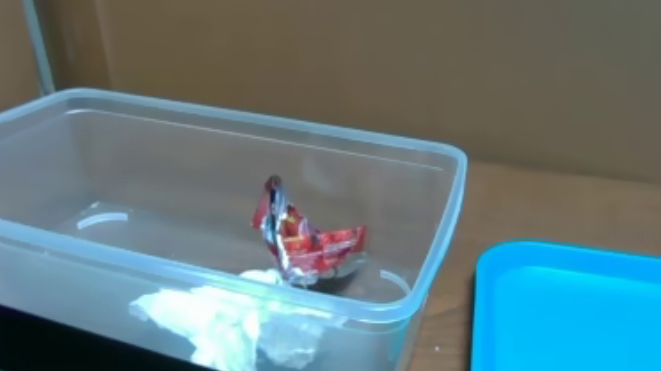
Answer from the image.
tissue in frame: 1
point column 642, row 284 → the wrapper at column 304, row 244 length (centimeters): 26.1
